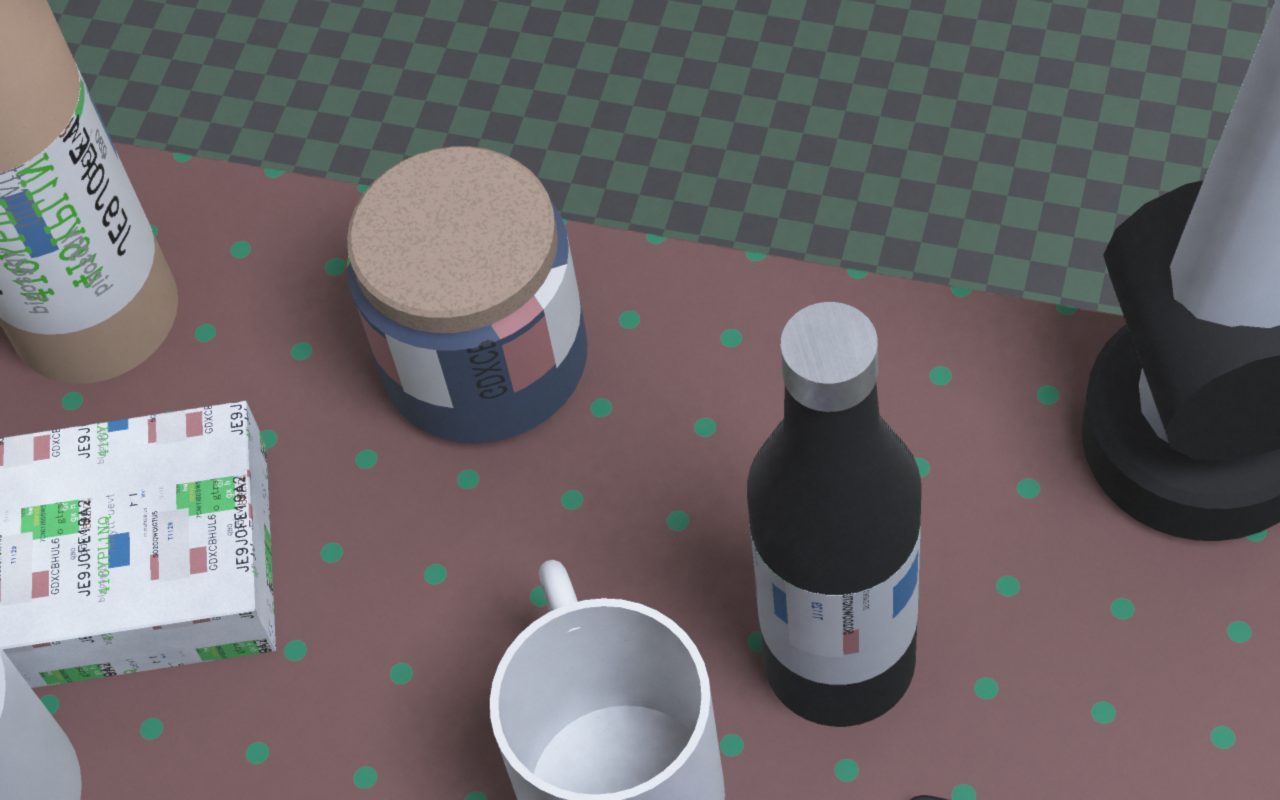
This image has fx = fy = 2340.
Operator: What's the camera depth reading for pixel x=178, y=492, in mm? Just the number.
Robot: 944
Operator: what is distance of the jar at x=467, y=294 to the camera
In mm, please. Just the number.
Robot: 909
Operator: Distance of the mug at x=604, y=704 from the lens, in mm? Just the number.
Robot: 914
